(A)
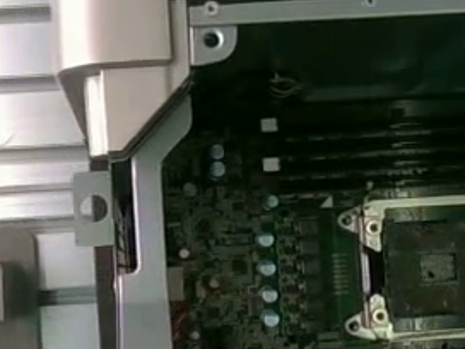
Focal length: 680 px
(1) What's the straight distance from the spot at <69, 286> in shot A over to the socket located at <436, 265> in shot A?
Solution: Approximately 0.20m.
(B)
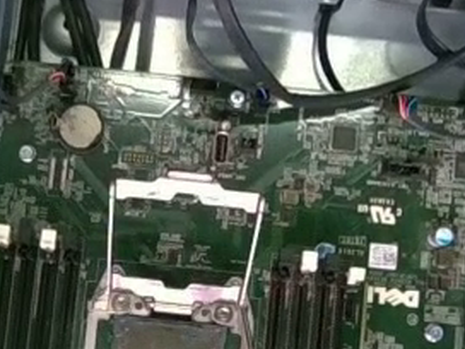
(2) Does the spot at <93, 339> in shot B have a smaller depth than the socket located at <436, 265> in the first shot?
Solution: Yes.
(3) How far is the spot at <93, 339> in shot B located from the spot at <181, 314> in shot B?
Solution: Approximately 0.04m.
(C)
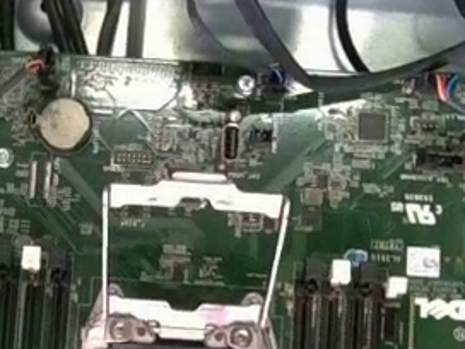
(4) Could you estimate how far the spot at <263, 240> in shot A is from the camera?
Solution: Approximately 0.35m.
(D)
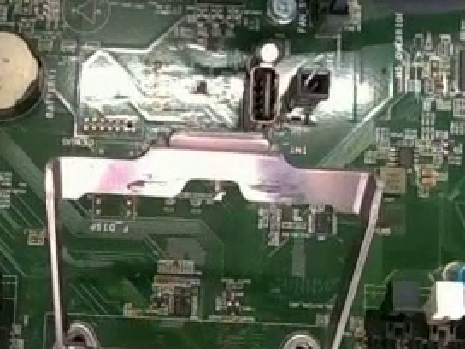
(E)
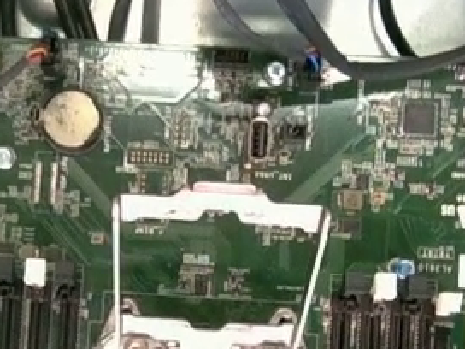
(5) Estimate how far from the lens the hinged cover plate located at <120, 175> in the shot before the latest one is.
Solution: Approximately 0.12m.
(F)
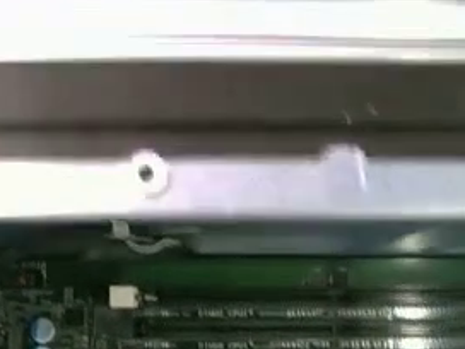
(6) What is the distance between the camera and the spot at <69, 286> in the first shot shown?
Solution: Approximately 0.36m.
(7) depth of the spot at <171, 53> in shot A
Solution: Approximately 0.21m.
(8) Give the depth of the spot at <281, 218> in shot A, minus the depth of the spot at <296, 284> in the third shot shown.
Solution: 0.10m.
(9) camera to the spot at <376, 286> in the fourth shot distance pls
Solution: Approximately 0.17m.
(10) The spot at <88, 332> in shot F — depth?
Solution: Approximately 0.22m.
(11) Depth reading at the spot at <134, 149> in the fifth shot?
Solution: Approximately 0.24m.
